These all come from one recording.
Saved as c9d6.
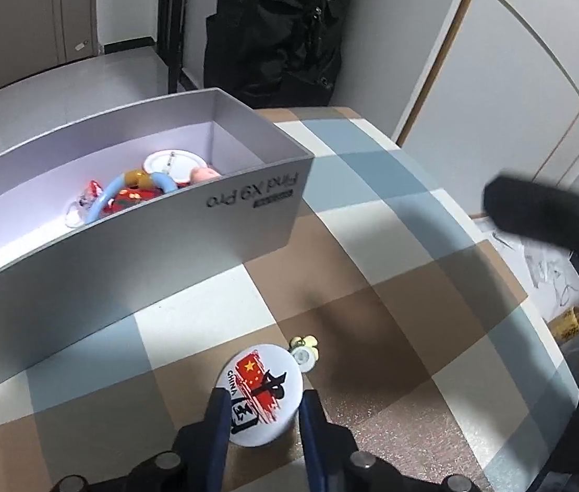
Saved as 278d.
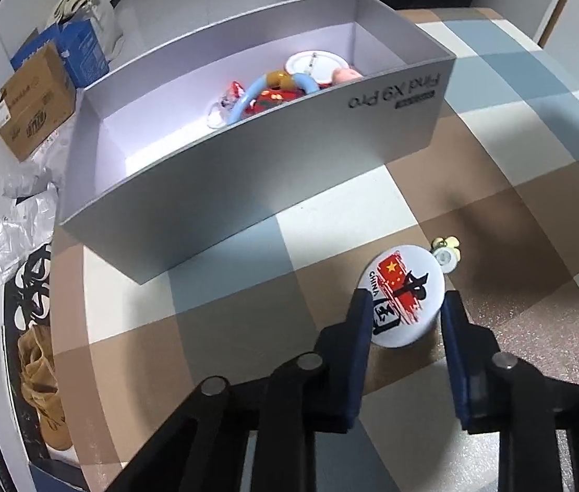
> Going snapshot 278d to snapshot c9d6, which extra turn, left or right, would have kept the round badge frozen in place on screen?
left
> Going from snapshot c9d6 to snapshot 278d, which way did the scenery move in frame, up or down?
up
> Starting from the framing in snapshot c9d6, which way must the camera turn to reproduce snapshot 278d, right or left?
left
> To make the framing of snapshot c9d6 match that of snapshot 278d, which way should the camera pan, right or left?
left
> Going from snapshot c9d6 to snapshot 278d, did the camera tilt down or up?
down
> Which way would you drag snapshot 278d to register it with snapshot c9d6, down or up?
down
